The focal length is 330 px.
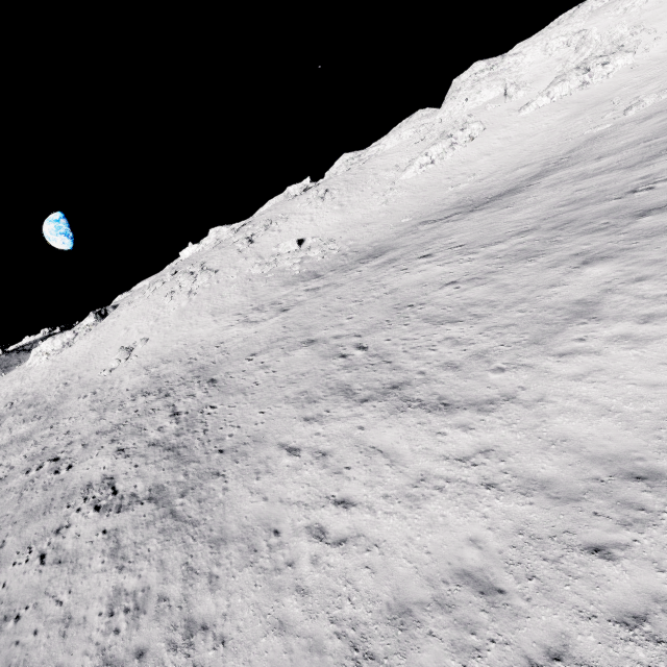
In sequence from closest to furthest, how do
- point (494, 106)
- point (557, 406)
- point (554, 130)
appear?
point (557, 406) → point (554, 130) → point (494, 106)

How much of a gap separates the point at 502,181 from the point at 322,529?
3386cm

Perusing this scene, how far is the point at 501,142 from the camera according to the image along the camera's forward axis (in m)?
39.1

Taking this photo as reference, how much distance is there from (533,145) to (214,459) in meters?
42.0

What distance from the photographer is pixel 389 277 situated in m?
22.4

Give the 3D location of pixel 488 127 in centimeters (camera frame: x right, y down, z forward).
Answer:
(2009, -2671, 4328)

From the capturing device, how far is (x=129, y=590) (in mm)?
9836

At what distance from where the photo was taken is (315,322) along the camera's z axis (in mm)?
21359

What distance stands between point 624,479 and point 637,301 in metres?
6.64

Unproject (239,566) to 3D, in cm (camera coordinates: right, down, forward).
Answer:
(-260, 643, 920)

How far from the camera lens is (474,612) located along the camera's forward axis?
6.41 m

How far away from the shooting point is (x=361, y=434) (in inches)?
457

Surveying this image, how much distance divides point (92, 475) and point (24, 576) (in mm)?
4792

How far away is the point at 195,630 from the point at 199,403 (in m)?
11.5

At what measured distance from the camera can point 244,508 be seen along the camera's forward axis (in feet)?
35.7

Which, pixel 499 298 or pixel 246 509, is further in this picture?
pixel 499 298

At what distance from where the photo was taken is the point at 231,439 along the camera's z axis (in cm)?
1432

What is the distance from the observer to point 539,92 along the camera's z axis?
139ft

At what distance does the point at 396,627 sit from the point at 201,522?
23.3 feet

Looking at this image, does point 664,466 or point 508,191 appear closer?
point 664,466

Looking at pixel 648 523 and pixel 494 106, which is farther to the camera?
pixel 494 106

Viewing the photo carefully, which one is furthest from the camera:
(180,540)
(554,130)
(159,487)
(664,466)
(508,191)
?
(554,130)

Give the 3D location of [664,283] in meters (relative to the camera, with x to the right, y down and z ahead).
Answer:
(10.80, -1.62, 10.88)
